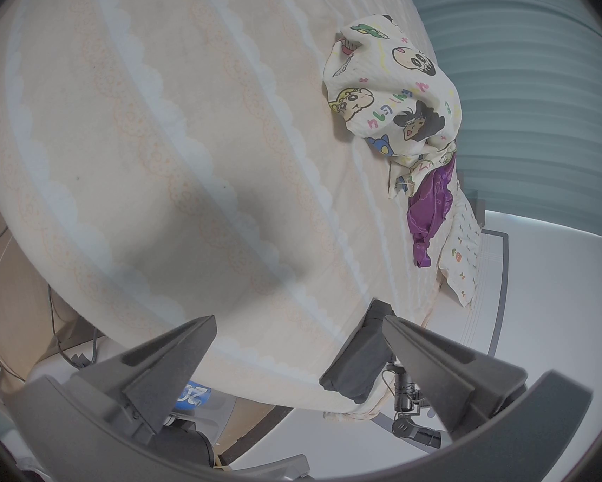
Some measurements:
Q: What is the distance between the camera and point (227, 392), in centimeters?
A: about 14.2 centimeters
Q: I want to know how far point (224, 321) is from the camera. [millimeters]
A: about 127 millimeters
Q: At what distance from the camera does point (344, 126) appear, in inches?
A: about 6.9 inches
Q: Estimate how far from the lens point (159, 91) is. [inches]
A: about 2.6 inches
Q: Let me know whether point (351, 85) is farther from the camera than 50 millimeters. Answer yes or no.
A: yes
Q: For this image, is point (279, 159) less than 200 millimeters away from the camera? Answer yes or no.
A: yes
